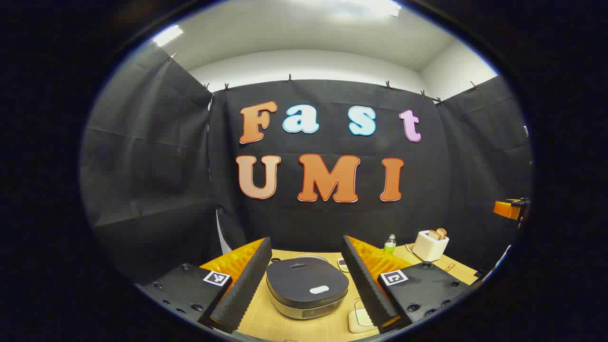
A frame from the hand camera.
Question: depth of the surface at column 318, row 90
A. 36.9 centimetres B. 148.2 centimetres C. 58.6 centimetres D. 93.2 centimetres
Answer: D

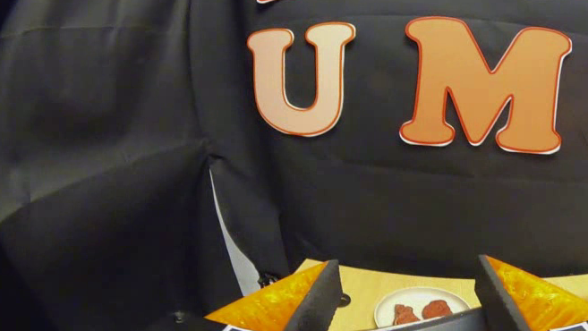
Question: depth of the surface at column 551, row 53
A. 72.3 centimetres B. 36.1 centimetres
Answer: B

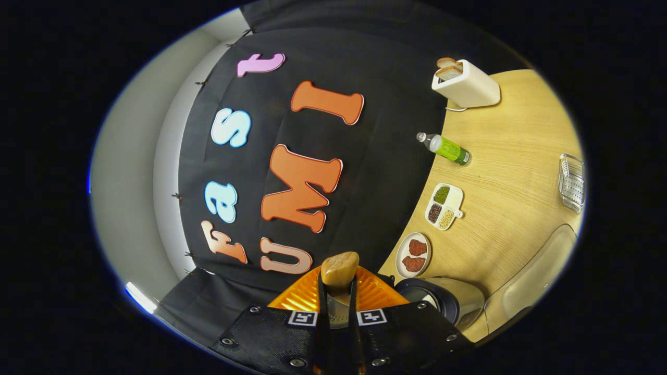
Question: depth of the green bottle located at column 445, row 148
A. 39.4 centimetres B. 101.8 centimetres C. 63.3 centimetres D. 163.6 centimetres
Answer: A

